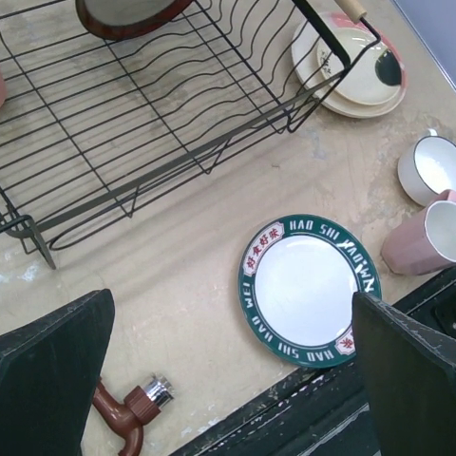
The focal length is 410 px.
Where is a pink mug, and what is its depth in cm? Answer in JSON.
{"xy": [431, 242], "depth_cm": 53.6}
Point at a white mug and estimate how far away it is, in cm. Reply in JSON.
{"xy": [431, 166], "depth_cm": 62.9}
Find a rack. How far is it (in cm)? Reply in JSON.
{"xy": [126, 114], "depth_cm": 55.8}
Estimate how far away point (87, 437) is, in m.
0.423
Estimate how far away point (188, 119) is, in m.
0.584
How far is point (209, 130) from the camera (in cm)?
58.7
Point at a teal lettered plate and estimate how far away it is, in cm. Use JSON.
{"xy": [306, 263], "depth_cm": 55.6}
